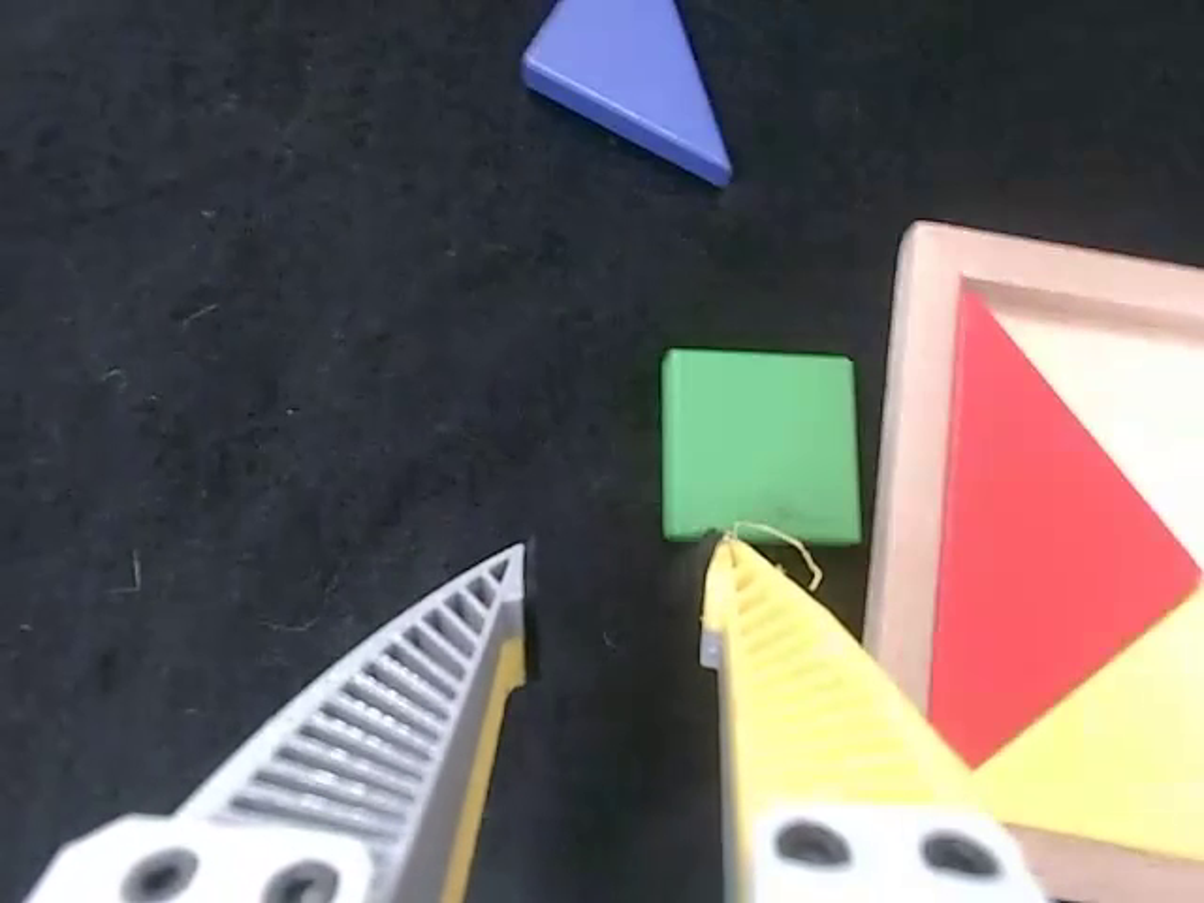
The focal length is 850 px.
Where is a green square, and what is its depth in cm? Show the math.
Position in the image: (762, 446)
Edges: (663, 447), (855, 447)
Span in pixels = 855 - 663 = 192 px
Actual span: about 3.5 cm
Depth = focal length * actual span / span in pixels = 850 * 3.5 / 192 = 15.5 cm
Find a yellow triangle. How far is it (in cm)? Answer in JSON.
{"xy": [1110, 755], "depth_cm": 14.7}
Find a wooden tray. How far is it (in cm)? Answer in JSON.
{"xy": [902, 433], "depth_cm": 15.8}
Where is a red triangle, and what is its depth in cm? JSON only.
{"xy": [1045, 546], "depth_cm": 15.4}
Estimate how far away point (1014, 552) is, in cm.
15.3
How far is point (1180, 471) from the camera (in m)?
0.166
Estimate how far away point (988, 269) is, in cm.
16.8
